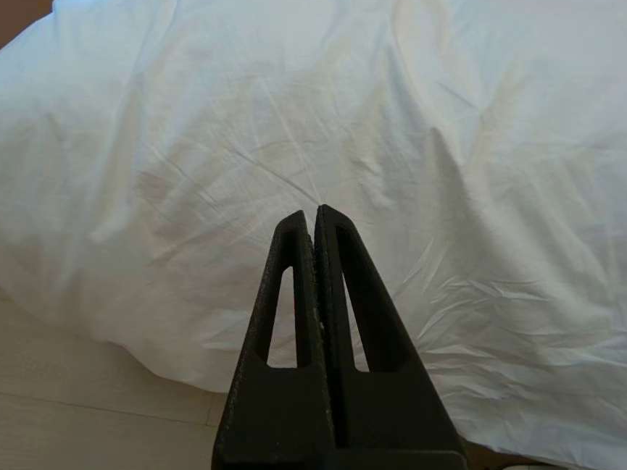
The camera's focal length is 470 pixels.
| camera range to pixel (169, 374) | 23.0 in |
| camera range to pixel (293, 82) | 16.7 in |
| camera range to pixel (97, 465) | 28.1 in |
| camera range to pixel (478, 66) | 16.7 in |
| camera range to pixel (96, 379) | 31.5 in |
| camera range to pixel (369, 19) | 17.4 in |
